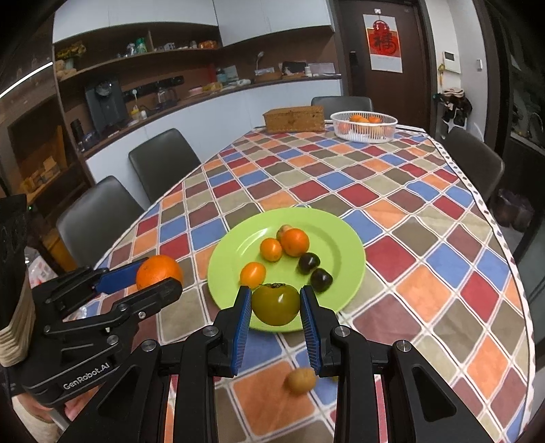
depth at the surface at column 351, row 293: 9 in.
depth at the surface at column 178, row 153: 40 in.
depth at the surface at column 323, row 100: 40 in.
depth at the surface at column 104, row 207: 26 in.
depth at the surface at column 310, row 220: 13 in.
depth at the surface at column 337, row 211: 15 in.
